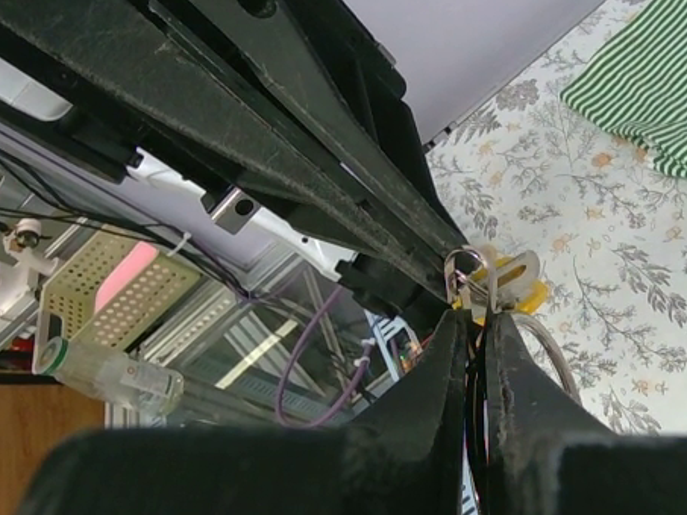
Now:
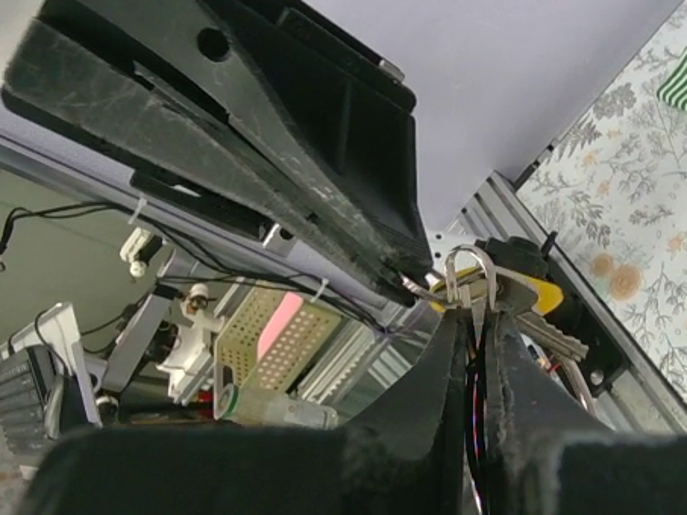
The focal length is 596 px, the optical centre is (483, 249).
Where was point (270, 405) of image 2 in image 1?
[105, 364]
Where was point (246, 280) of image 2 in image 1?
[90, 222]
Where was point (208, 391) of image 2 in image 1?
[27, 340]
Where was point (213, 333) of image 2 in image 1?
[41, 276]
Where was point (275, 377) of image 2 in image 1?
[114, 333]
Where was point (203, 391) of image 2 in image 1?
[21, 339]
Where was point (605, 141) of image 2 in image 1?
[504, 133]
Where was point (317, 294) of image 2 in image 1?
[176, 248]
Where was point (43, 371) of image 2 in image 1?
out of view
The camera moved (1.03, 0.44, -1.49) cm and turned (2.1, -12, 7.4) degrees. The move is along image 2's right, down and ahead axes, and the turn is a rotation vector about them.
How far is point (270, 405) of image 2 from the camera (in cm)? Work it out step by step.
Same point in image 1: (105, 364)
Lens distortion: small
Without the rotation = (105, 364) rotated by (-2.1, 12, -7.4) degrees = (276, 411)
Parallax in x = 276 − 270 = 6 px, too small to triangulate
Estimated depth ≈ 83.0 cm
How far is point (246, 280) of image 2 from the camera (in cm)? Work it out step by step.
Same point in image 1: (90, 222)
Lens distortion: small
Without the rotation = (90, 222) rotated by (-2.1, 12, -7.4) degrees = (250, 284)
Parallax in x = 250 − 246 = 4 px, too small to triangulate
Estimated depth ≈ 80.7 cm
